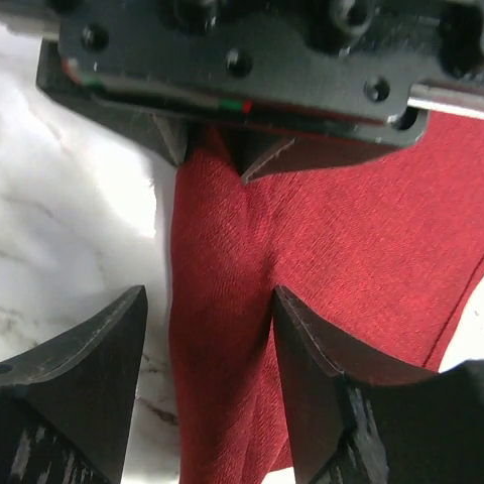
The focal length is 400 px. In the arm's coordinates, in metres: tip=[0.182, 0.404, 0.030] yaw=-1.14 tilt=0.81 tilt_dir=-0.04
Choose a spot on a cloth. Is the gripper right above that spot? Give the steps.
Cloth: pixel (386, 242)
Going straight down, the gripper lands at: (208, 296)
Offset right in the picture ≈ 0.106 m
Offset up in the picture ≈ 0.010 m
Picture right, in the arm's axes = (cos(yaw), sin(yaw)) = (cos(-1.14), sin(-1.14)) = (0.418, -0.909)
Picture up, in the arm's axes = (-sin(yaw), cos(yaw)) = (0.909, 0.418)
Move = offset right × picture right + offset up × picture up = 0.106 × (0.418, -0.909) + 0.010 × (0.909, 0.418) = (0.053, -0.092) m
Target = tip + move = (0.182, 0.404) + (0.053, -0.092) = (0.235, 0.312) m
Length of the move = √(0.053² + (-0.092)²) = 0.106 m
Lined up (within 0.02 m)? 0.106 ≥ 0.02, so no
